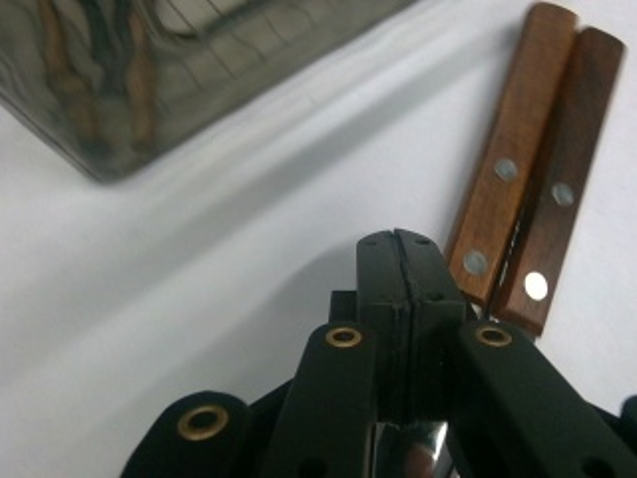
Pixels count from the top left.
<question>Distance of the surface at (8, 357) relative to the riveted brown handles at (528, 158)?</question>
<answer>0.143 metres</answer>
<question>Any idea how far the surface at (520, 28) is from the surface at (60, 170)?</question>
<answer>0.150 metres</answer>
<question>How far does the camera sit from the riveted brown handles at (528, 158)?</question>
<answer>0.113 metres</answer>
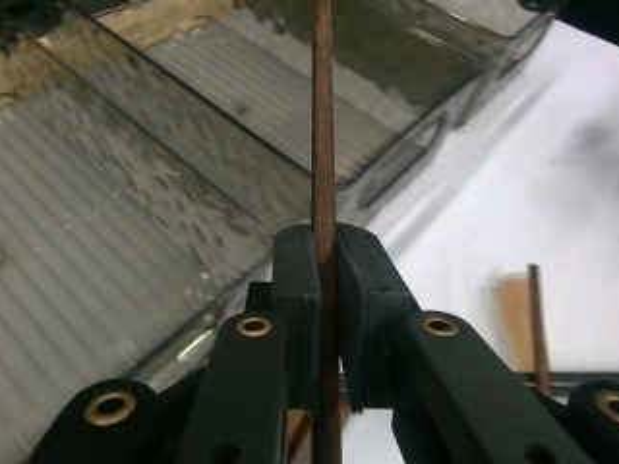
<question>Distance of the surface at (501, 70) relative to the surface at (589, 31)?</question>
<answer>0.260 metres</answer>
<question>Any idea how far the surface at (41, 51) is from the surface at (157, 39)?</question>
<answer>0.155 metres</answer>
<question>How far does the camera sit from the surface at (41, 51)?</question>
<answer>0.213 metres</answer>
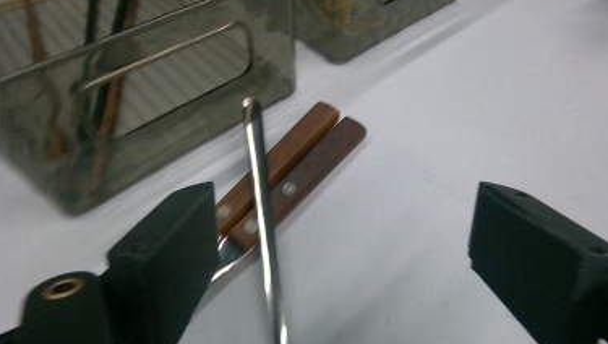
<question>Distance of the surface at (501, 4) relative to the slim metal spoon at (263, 229)?</question>
<answer>0.296 metres</answer>
<question>Any idea how far the surface at (250, 120) is from the surface at (130, 245)?</question>
<answer>0.128 metres</answer>
<question>How far does the camera sit from the slim metal spoon at (263, 229)?</question>
<answer>0.161 metres</answer>
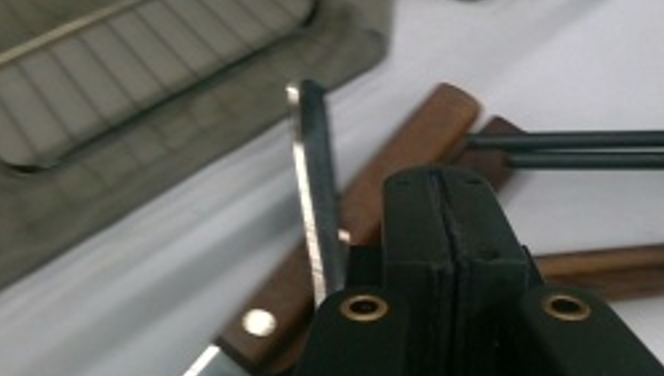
<question>Distance of the surface at (132, 36) relative to the metal utensil handle at (310, 188)?</question>
<answer>0.098 metres</answer>
<question>Any idea how far the surface at (276, 369) is from the surface at (292, 230)?</question>
<answer>0.040 metres</answer>
<question>How far does the camera sit from the metal utensil handle at (310, 188)?</question>
<answer>0.146 metres</answer>
